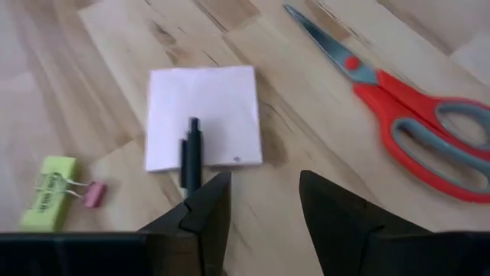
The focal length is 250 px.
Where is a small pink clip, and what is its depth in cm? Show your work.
Pixel: (96, 188)
Edges: (90, 207), (98, 181)
Size in the image = sqrt((98 - 90)^2 + (207 - 181)^2) = 27 px
True size ≈ 1.6 cm
Depth = focal length * true size / size in the image = 250 * 1.6 / 27 = 14.8 cm
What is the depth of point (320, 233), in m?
0.085
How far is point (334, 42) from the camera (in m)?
0.193
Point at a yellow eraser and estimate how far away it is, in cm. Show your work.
Pixel: (43, 218)
Edges: (36, 190), (69, 201)
Size in the image = sqrt((69 - 36)^2 + (201 - 190)^2) = 35 px
True size ≈ 2.1 cm
Depth = focal length * true size / size in the image = 250 * 2.1 / 35 = 15.0 cm
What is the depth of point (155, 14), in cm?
21.6
